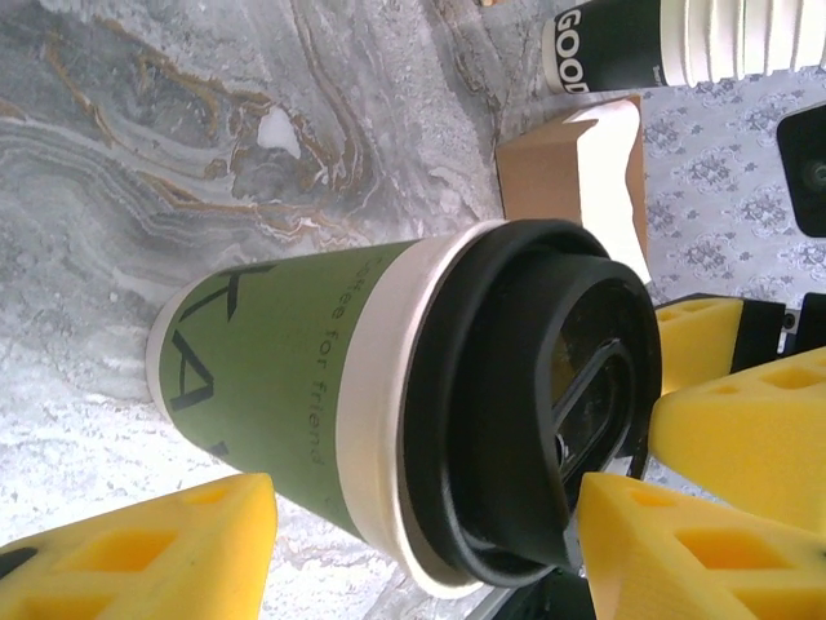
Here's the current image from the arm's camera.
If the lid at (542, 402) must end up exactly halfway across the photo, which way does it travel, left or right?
Left
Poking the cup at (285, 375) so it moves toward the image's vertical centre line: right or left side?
Left
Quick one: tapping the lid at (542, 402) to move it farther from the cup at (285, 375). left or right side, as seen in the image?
Left
